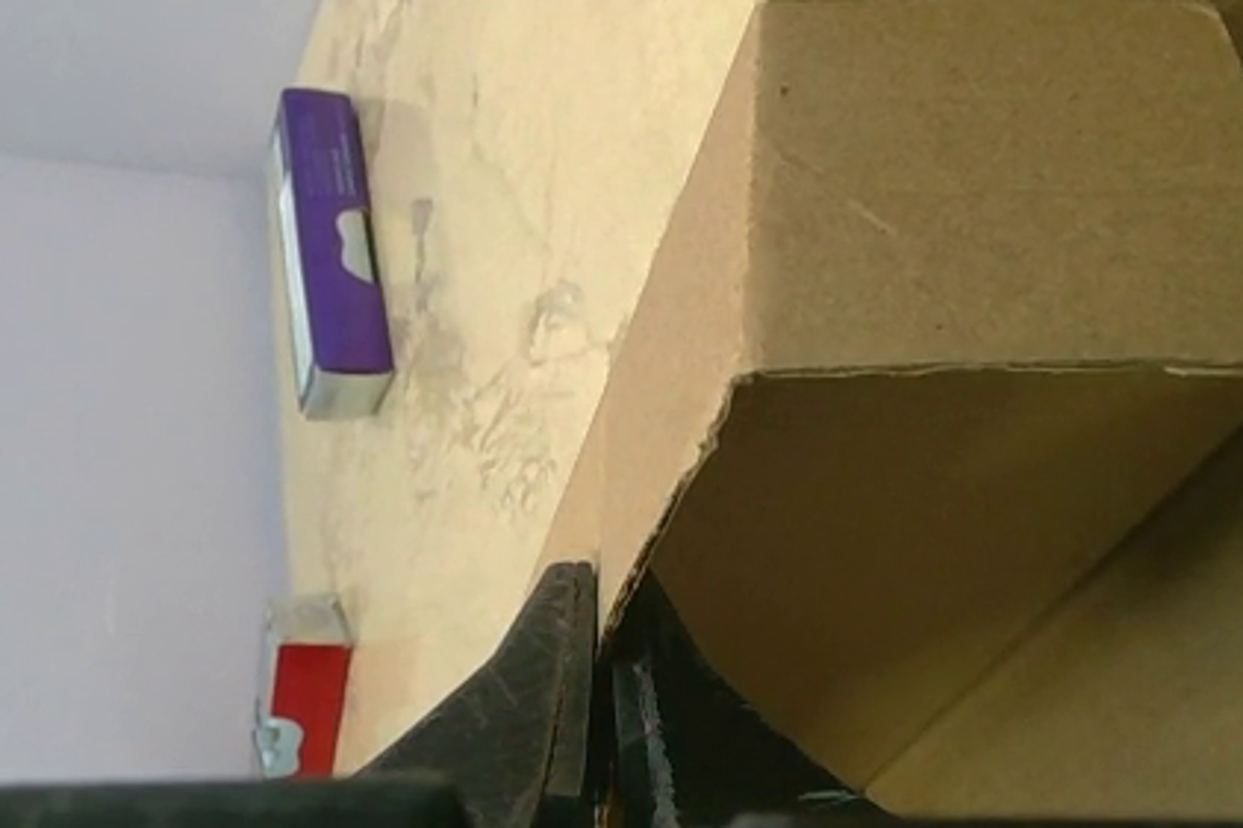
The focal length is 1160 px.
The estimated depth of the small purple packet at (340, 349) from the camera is 58.4 centimeters.
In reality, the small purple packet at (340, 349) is 4.6 centimeters wide.
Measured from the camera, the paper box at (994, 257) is 8.5 centimeters away.
